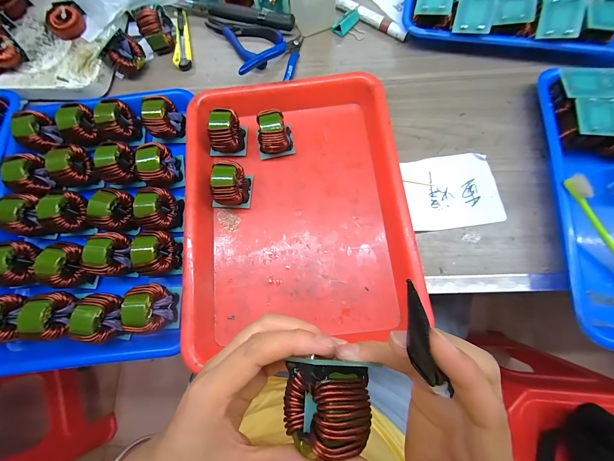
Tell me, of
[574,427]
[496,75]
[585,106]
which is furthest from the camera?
[574,427]

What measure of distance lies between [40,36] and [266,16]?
1.129 feet

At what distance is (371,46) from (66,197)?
0.458 metres

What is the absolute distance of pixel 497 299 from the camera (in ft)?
3.233

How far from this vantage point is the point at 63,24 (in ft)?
1.214

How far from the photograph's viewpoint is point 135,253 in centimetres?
27.1

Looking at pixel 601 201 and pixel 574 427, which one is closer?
pixel 601 201

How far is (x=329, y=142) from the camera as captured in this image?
1.139 ft

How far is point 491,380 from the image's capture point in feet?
0.362

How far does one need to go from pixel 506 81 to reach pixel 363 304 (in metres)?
0.378

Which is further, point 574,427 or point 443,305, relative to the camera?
point 443,305

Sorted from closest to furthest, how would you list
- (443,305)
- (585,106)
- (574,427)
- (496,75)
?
(585,106) < (496,75) < (574,427) < (443,305)

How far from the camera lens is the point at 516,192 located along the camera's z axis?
325 millimetres

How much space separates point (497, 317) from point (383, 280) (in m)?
1.009

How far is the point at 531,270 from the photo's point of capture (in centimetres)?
30.2

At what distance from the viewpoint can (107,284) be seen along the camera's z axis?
314 mm

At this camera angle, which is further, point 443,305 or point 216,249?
point 443,305

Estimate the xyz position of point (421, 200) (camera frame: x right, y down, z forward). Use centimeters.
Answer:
(14.4, -3.8, 32.5)

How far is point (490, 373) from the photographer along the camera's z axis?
11.1 centimetres

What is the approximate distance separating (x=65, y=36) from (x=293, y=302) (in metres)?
0.505

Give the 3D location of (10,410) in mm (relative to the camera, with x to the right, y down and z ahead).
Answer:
(-1232, 746, 1069)

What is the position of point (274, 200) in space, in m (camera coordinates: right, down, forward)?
(-0.042, -0.039, 0.331)

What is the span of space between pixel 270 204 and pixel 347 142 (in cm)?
13.3
